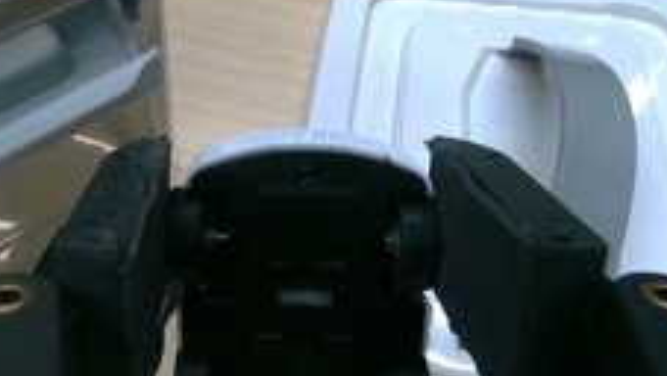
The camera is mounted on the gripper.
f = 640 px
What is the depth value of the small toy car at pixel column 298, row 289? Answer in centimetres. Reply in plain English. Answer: The small toy car at pixel column 298, row 289 appears at a camera distance of 9.7 centimetres.
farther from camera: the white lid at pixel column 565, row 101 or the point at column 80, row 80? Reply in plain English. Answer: Of the white lid at pixel column 565, row 101 and the point at column 80, row 80, the more remote from the camera is the white lid at pixel column 565, row 101.
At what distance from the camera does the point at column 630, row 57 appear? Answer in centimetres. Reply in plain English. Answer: The point at column 630, row 57 is at a depth of 29.4 centimetres.
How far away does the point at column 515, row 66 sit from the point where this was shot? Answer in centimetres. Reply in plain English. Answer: The point at column 515, row 66 lies at roughly 28.1 centimetres from the camera.
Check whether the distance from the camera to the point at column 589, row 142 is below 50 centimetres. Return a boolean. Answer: True
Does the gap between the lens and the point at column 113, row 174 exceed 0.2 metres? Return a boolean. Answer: False
